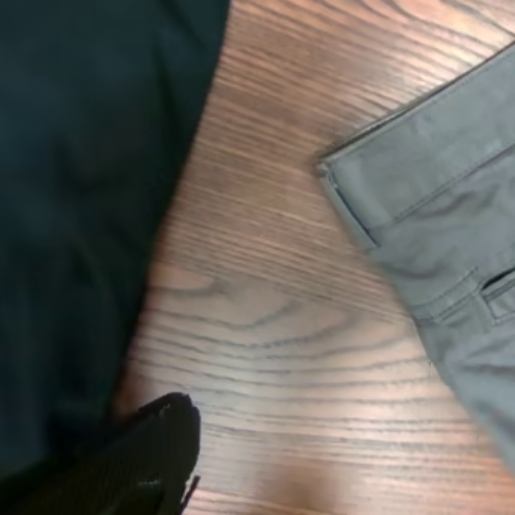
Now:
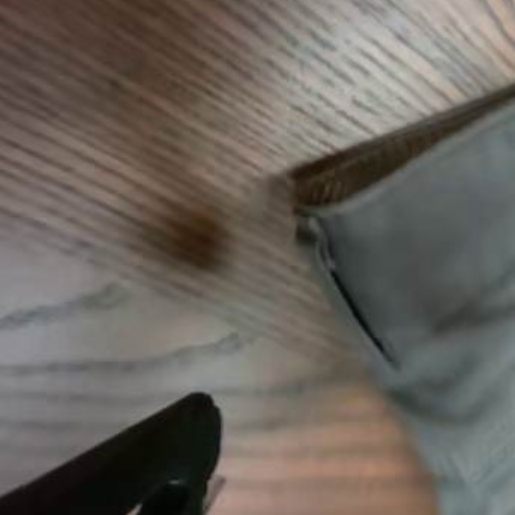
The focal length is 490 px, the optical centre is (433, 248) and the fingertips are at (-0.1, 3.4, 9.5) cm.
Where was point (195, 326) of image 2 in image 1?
[331, 315]
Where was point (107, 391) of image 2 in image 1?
[300, 351]
